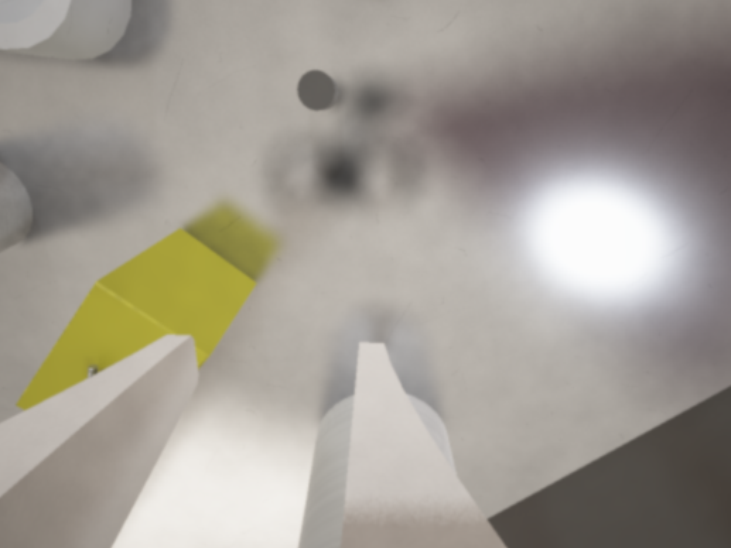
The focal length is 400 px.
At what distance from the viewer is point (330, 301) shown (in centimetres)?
20.7

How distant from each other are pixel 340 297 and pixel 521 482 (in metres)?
0.167

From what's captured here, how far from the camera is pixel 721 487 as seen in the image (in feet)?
4.504

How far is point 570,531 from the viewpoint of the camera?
146.8 cm

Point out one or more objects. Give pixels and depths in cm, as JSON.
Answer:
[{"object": "cap", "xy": [317, 91], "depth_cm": 14.8}, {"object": "box", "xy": [144, 312], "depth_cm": 13.8}]

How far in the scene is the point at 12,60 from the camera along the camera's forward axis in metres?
0.163

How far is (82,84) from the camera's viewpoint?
16.7 cm

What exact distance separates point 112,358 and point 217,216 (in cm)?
7.6

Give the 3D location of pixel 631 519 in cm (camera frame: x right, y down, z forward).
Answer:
(91.6, 84.3, 143.8)

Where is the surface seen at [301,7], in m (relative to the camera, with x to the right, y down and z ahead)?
(-0.026, -0.107, 0.154)

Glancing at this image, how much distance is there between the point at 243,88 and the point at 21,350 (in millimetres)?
194

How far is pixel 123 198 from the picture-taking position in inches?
7.35

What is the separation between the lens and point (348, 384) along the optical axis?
22.8 cm

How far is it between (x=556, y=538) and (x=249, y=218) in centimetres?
177.4

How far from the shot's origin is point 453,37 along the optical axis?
15.8cm
